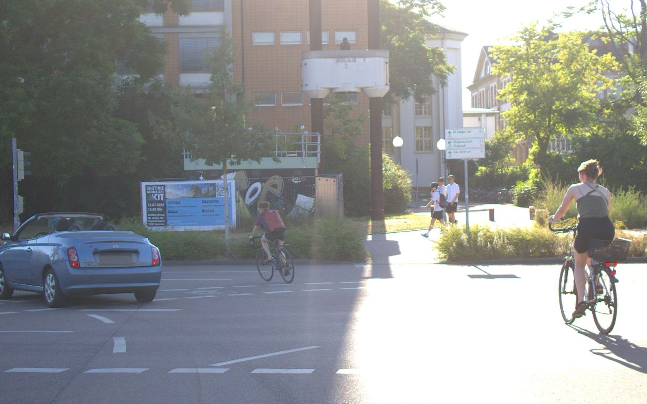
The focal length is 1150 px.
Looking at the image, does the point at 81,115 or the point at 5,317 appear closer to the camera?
the point at 5,317

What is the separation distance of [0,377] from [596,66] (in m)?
61.6

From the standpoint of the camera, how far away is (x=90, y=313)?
1585cm

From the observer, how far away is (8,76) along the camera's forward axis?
41441mm

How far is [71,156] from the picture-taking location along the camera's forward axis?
41.7m

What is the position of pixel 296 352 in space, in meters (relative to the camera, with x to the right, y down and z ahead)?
(-0.23, 1.43, 10.76)

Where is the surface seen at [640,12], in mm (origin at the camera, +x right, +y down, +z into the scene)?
(17462, -10104, 63237)

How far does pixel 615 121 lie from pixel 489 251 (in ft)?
134

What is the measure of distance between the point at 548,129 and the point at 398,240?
3277 centimetres

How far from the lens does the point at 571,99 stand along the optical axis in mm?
64699

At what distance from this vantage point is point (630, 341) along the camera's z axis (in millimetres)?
11053

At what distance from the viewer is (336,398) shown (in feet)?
26.9

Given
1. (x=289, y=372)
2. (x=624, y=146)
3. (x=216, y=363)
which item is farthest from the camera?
(x=624, y=146)

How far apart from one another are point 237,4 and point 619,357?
60.2 m

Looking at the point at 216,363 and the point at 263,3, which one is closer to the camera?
the point at 216,363

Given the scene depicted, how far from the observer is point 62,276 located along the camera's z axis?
665 inches

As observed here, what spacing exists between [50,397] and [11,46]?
3582 cm

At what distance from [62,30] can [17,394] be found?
43938 mm

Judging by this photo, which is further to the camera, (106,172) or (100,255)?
(106,172)

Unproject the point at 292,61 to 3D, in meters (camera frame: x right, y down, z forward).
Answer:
(-1.72, -8.05, 68.49)

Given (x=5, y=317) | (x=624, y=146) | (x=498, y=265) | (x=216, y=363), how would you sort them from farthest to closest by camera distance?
1. (x=624, y=146)
2. (x=498, y=265)
3. (x=5, y=317)
4. (x=216, y=363)

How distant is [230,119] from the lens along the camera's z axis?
99.7 feet

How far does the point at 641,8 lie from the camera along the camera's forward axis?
61.1 meters
